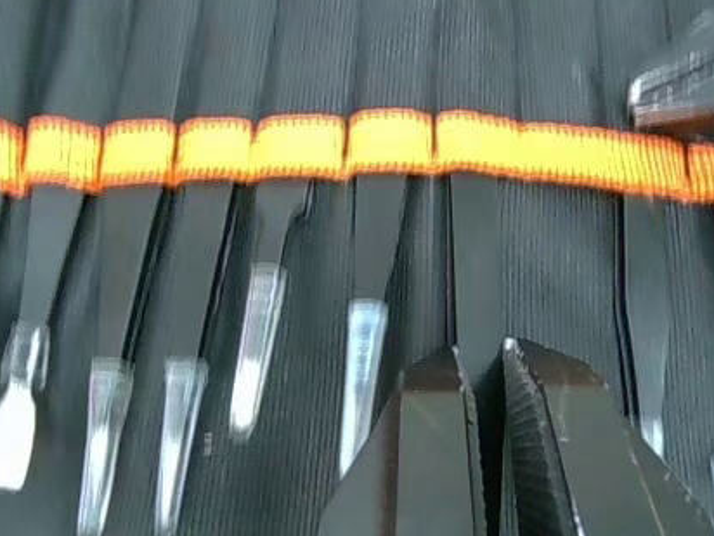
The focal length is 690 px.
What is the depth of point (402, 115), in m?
0.118
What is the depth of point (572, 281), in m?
0.112
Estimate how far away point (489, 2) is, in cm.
12.7
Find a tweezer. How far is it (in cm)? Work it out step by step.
Pixel: (281, 203)
Opposite edges: (234, 436), (285, 181)
Size in the image = sqrt((285 - 234)**2 + (436 - 181)**2) = 260 px
Real size ~ 4.2 cm
Distance = focal length * real size / size in the image = 690 * 4.2 / 260 = 11.1 cm
